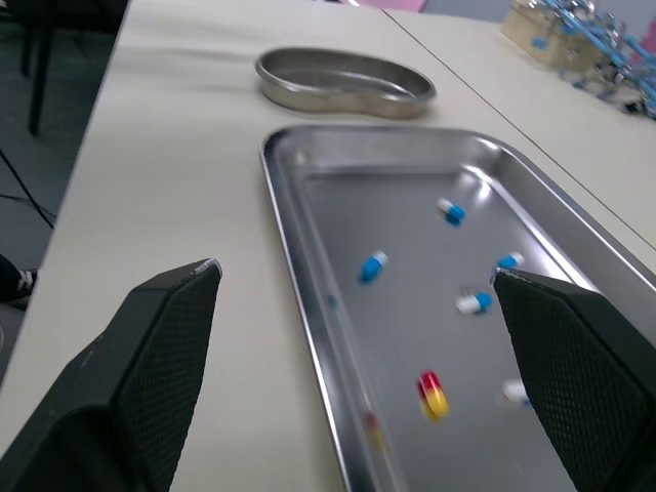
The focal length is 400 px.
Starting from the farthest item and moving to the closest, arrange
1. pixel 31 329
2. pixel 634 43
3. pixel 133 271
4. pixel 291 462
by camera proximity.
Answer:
pixel 634 43
pixel 133 271
pixel 31 329
pixel 291 462

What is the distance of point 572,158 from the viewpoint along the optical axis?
0.389 metres

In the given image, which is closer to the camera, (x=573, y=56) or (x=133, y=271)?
(x=133, y=271)

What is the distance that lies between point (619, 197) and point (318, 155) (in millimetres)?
268

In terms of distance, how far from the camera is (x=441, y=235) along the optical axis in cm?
26.5

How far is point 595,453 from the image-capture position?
0.066m

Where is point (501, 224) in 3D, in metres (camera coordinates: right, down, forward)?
(0.123, -0.016, 0.285)

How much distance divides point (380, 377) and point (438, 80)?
41.4 cm

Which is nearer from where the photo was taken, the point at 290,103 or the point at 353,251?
the point at 353,251

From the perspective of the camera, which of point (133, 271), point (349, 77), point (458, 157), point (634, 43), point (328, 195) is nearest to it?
point (133, 271)

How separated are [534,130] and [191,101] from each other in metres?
0.347

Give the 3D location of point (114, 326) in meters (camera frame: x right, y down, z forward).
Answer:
(-0.036, 0.013, 0.066)

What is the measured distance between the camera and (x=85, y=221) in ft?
0.750

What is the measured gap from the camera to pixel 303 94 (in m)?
0.354

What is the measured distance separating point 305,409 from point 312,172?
0.174 meters

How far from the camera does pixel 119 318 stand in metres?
0.068

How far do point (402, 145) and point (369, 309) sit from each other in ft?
0.506

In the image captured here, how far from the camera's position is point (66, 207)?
235 millimetres

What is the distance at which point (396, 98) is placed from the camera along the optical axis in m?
0.372

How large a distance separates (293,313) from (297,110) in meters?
0.228

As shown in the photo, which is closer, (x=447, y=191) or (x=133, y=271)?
(x=133, y=271)

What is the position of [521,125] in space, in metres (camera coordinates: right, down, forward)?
(0.205, -0.131, 0.426)

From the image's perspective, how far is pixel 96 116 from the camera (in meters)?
0.309
